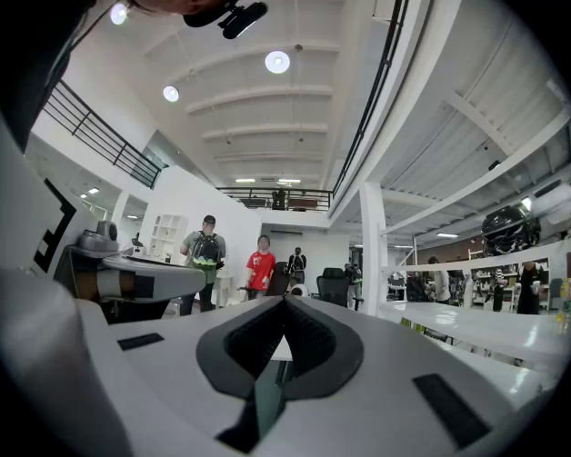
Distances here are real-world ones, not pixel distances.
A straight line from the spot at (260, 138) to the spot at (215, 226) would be 4.52 m long.
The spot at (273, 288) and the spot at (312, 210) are 3.35 m apart.
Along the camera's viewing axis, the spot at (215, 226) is 2.80 m out.
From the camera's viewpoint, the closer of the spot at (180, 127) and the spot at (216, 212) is the spot at (216, 212).
